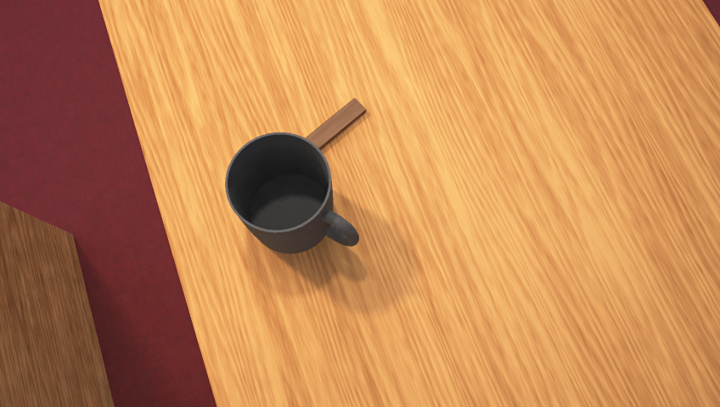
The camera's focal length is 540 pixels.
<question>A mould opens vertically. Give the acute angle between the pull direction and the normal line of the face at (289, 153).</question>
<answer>89 degrees</answer>
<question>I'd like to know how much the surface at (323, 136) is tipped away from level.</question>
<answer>0 degrees</answer>
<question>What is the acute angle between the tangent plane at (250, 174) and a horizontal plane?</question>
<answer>89 degrees</answer>
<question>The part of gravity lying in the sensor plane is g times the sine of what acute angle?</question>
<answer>16 degrees</answer>
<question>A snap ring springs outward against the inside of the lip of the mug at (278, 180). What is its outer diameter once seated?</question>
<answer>7.7 cm</answer>
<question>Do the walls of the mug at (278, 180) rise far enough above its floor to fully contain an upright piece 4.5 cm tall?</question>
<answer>Yes</answer>
